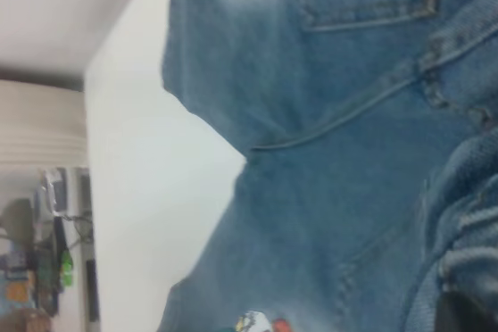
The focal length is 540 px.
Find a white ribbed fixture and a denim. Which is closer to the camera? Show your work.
White ribbed fixture: at (42, 117), depth ~ 103.2 cm
Denim: at (391, 99), depth ~ 27.0 cm
Depths: 27.0 < 103.2
Answer: denim
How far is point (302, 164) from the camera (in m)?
0.343
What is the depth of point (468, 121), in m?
0.236
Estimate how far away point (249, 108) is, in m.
0.394
